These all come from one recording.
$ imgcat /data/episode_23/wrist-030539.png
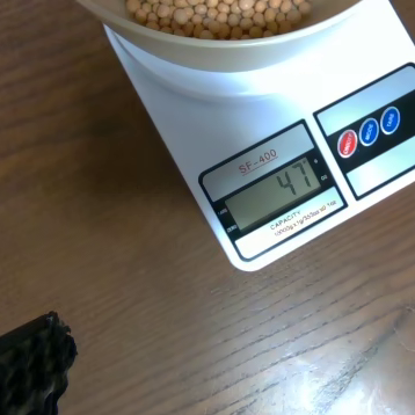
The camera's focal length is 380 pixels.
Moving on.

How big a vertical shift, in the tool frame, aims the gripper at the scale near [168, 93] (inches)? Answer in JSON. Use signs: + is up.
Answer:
{"up_in": 1.5}
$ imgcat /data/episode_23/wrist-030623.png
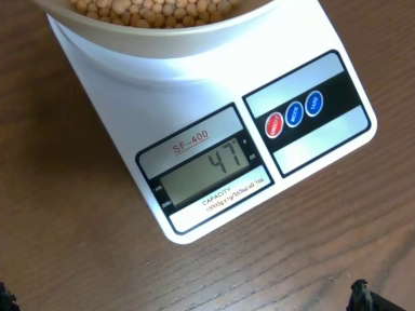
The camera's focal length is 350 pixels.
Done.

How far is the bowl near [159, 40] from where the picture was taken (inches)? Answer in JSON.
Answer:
{"result_in": 5.3}
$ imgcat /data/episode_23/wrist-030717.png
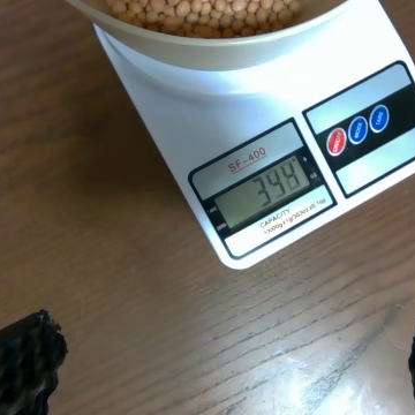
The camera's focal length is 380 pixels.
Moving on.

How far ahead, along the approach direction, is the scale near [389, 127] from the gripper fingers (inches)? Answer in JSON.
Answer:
{"result_in": 5.7}
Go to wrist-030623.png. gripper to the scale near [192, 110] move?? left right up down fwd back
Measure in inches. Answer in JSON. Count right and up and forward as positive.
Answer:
{"right_in": 0.2, "up_in": 0.8, "forward_in": 5.5}
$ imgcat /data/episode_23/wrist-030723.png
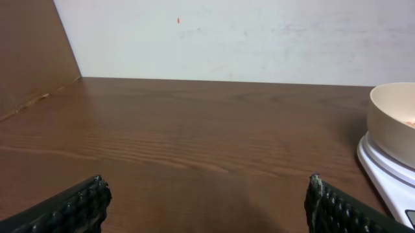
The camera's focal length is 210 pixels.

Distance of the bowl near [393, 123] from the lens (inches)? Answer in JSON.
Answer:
{"result_in": 9.7}
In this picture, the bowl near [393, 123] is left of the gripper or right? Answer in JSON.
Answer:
{"result": "right"}
